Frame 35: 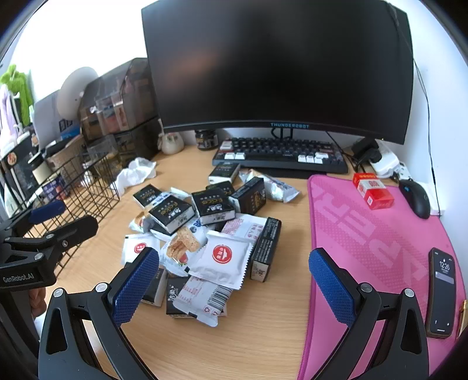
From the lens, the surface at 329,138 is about 42.5cm away.
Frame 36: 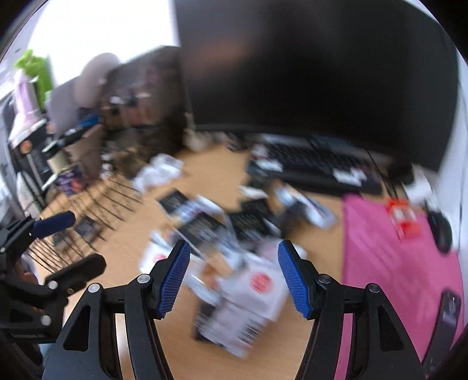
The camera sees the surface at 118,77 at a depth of 35.5cm.
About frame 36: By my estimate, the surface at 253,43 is 20.1cm from the camera.
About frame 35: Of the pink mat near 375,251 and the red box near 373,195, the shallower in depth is the pink mat.
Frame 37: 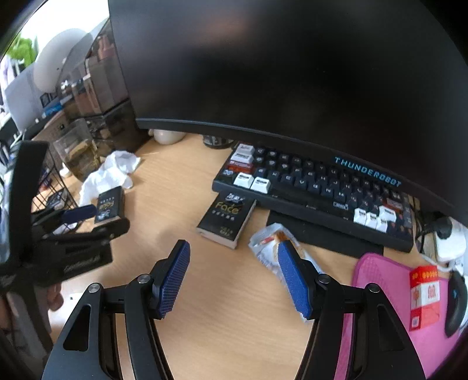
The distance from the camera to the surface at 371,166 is 11.8cm.
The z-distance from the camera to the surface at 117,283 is 16.7cm.
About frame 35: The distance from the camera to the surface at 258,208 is 28.3cm.
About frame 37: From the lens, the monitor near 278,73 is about 10.3cm away.
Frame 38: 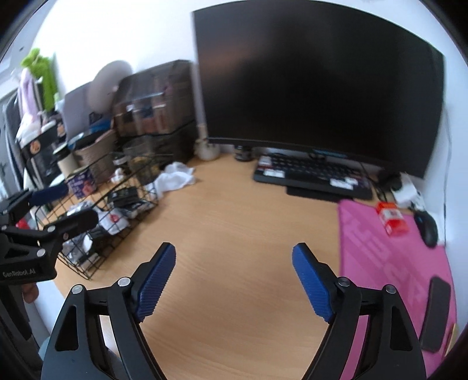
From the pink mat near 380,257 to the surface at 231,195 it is 34.1cm.
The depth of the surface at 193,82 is 46.6cm.
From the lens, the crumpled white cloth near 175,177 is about 43.3cm away.
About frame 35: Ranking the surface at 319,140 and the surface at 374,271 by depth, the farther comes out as the surface at 319,140.
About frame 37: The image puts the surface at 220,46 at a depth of 10.1cm.
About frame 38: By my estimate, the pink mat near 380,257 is 22.8cm from the camera.
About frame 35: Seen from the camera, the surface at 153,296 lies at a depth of 16.8cm.
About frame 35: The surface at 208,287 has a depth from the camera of 16.5cm.
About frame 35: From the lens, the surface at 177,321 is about 15.9cm away.
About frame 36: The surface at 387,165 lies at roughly 34.2cm from the camera.
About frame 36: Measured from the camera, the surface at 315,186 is 33.6cm away.
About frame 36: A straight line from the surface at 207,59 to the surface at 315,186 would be 31.2cm long.
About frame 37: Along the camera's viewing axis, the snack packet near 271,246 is 16.5cm out.
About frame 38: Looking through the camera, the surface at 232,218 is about 34.7cm away.
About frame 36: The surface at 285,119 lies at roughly 27.4cm from the camera.
